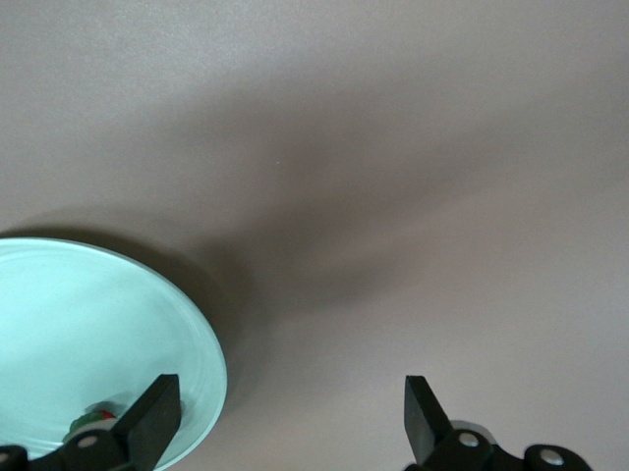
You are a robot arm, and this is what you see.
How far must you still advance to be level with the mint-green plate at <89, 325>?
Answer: 0.078 meters
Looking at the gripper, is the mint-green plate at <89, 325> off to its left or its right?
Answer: Left
